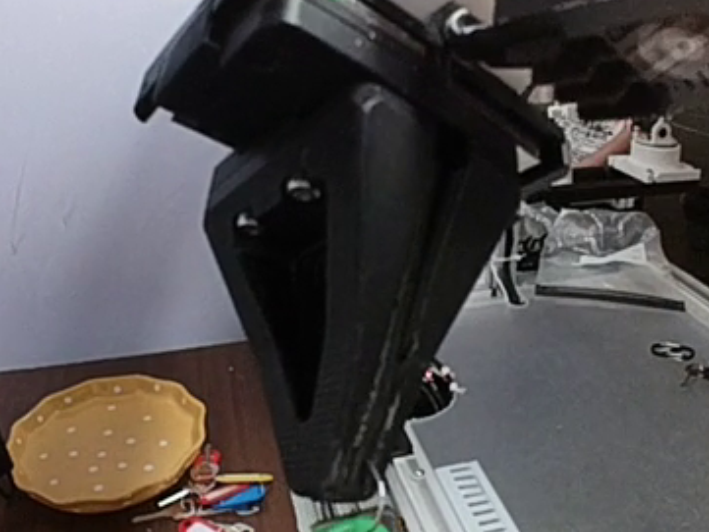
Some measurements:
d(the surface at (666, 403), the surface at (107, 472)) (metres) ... 0.537
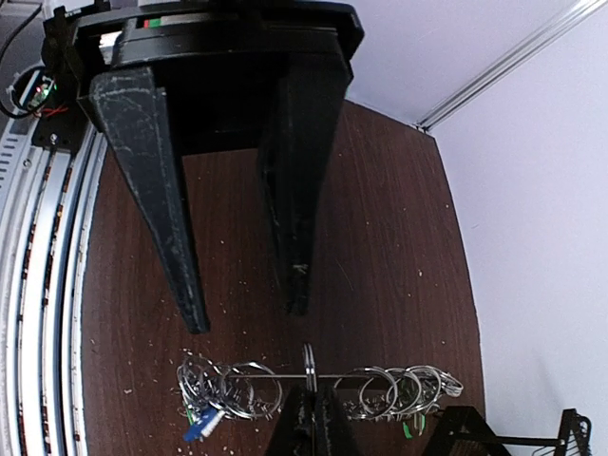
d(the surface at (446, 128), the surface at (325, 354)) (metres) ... 0.638
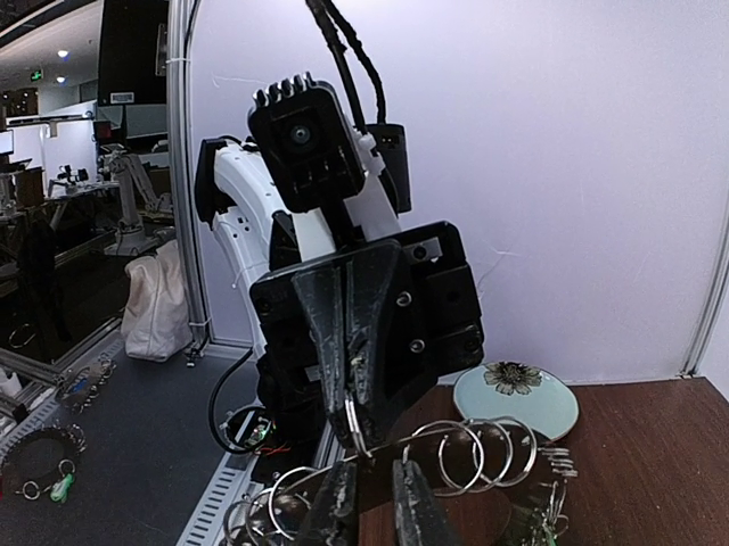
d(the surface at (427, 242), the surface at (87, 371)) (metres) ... 0.714
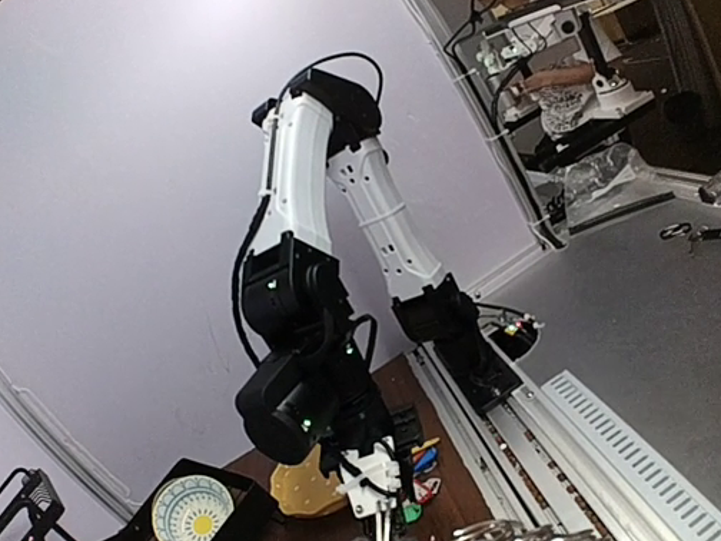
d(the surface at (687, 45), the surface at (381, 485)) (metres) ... 3.163
